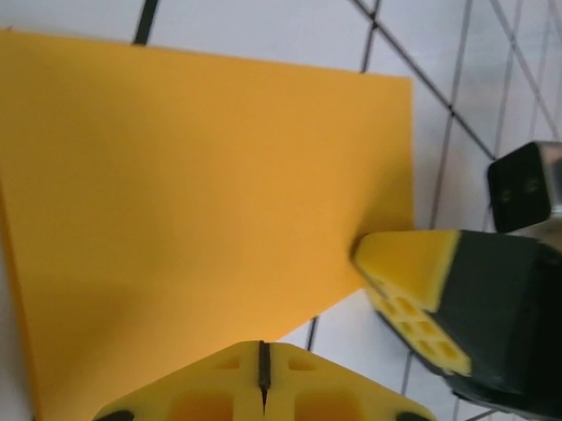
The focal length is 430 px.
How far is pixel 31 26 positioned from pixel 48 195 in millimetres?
36

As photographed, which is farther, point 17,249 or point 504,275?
point 504,275

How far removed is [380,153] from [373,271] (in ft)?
0.19

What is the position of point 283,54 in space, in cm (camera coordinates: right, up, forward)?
(0.1, 5.3, 14.6)

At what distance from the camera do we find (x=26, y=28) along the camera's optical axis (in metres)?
0.09

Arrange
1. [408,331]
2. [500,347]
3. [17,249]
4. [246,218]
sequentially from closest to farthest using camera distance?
[17,249], [246,218], [500,347], [408,331]

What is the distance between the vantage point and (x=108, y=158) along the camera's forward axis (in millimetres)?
101

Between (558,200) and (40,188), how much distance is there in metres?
0.21

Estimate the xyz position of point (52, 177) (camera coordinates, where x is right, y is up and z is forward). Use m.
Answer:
(-0.051, 0.007, 0.092)

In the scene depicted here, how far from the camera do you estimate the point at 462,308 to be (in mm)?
162

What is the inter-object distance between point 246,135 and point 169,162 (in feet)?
0.10

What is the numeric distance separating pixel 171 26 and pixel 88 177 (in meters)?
0.05

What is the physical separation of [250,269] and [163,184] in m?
0.04

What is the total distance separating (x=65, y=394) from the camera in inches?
3.83

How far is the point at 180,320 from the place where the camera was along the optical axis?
0.12m

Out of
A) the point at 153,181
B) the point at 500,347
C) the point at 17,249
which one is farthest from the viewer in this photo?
the point at 500,347

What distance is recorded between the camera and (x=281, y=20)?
0.470 ft

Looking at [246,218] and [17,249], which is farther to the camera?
[246,218]

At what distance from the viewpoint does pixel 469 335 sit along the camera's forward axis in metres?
0.16

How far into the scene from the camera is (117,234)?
10.5 centimetres

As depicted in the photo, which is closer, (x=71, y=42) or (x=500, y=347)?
(x=71, y=42)

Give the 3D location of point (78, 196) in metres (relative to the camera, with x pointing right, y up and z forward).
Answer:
(-0.047, 0.003, 0.096)

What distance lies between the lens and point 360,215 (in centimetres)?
19.1
